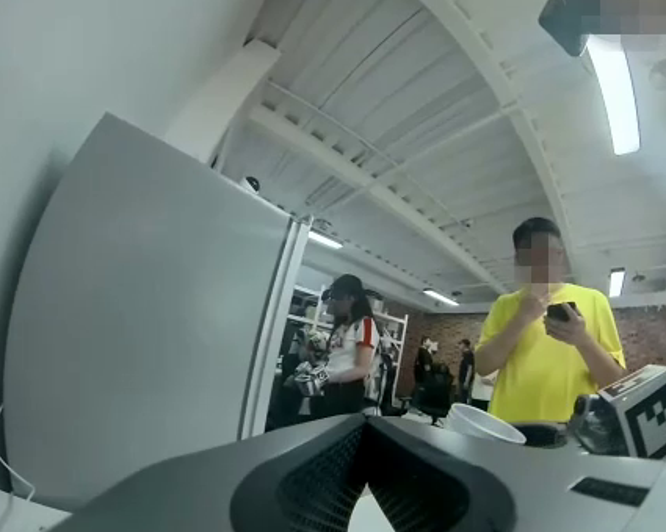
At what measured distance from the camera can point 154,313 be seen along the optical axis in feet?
1.311

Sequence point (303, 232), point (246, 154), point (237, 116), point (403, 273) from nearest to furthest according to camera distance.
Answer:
point (303, 232), point (237, 116), point (246, 154), point (403, 273)

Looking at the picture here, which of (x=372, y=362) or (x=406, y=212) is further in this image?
(x=406, y=212)

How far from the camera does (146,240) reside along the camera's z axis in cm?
39.9

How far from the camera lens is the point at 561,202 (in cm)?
158.8

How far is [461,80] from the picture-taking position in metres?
1.247

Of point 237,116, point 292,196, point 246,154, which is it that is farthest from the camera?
point 292,196

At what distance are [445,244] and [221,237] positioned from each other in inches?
122.66

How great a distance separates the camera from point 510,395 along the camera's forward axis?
61.7 cm

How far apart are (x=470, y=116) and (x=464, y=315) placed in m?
3.962

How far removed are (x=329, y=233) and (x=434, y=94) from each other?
270.6cm

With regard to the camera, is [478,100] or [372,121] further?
[372,121]

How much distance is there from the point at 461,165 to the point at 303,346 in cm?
214.2

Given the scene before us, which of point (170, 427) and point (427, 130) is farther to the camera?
point (427, 130)

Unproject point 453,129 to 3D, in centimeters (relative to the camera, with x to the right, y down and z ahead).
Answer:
(91.6, -111.9, 162.4)

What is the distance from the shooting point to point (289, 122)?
1973mm

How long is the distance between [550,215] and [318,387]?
292.0cm

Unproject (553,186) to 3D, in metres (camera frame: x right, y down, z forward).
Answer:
(1.793, -0.724, 1.453)

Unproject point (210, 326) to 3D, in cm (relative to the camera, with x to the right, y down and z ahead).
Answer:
(-25.7, 12.0, 46.6)

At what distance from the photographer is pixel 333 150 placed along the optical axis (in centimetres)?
219.0

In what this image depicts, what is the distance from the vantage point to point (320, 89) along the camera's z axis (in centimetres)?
163.2

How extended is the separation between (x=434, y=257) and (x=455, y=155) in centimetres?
221.6

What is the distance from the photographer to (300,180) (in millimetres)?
2782
